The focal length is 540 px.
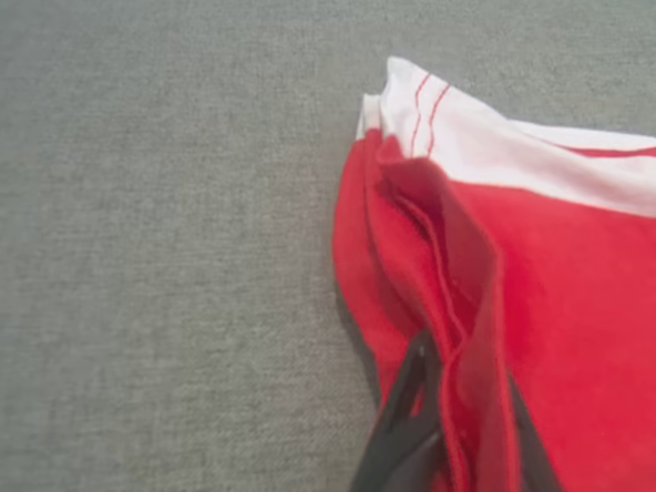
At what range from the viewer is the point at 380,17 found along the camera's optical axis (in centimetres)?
22.2

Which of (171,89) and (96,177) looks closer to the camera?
(96,177)

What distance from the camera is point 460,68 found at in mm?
196

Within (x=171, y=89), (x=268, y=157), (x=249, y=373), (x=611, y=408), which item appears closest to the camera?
(x=611, y=408)

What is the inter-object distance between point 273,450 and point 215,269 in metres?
0.05

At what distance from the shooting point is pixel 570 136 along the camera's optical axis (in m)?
0.16

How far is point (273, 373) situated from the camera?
4.80 inches

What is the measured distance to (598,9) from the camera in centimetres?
23.2

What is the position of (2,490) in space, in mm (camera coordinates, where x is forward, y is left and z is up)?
(112, 61, -46)

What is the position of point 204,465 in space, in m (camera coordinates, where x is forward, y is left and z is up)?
(0.111, 0.024, -0.044)

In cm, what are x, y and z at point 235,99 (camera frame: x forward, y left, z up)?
(18.5, 2.7, 4.5)

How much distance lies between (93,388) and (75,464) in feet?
0.05

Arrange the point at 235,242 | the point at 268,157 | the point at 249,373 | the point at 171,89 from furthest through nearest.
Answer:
the point at 171,89, the point at 268,157, the point at 235,242, the point at 249,373

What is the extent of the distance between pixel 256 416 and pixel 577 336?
7.1 centimetres

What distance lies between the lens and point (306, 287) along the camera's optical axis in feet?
0.45

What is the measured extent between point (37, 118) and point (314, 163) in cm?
8.1

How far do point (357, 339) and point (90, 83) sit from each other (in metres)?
0.12

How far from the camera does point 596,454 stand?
92 mm

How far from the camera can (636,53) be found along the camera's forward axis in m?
0.20

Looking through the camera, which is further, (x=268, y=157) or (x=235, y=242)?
(x=268, y=157)

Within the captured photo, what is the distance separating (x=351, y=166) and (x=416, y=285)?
0.176 ft

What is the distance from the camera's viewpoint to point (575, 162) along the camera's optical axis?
0.14m

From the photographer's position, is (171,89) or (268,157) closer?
(268,157)
